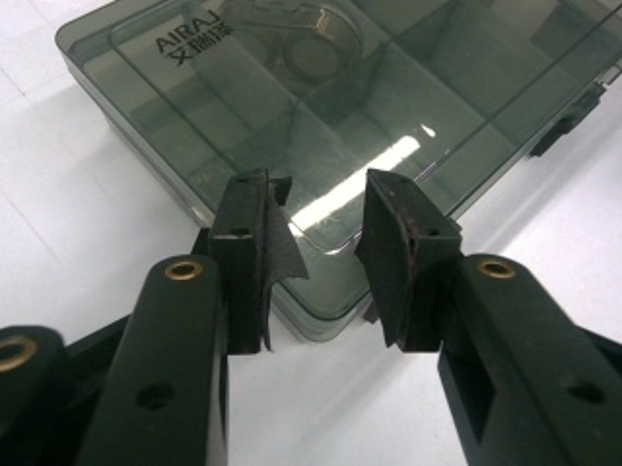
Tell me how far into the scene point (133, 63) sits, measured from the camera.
Maybe 13.7 cm.

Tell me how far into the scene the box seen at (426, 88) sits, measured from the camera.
Maybe 16.0 cm.

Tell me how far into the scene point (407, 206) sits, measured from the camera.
Maybe 9.3 cm.

